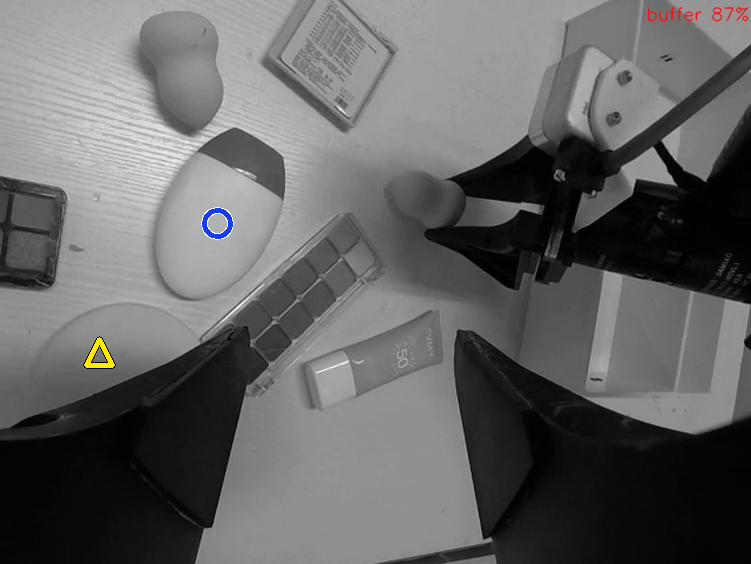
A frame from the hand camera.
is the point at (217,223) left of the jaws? yes
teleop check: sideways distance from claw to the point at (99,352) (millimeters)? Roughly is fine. 142 mm left
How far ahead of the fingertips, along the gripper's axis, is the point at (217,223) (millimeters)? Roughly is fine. about 109 mm
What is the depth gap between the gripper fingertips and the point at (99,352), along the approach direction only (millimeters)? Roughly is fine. about 49 mm
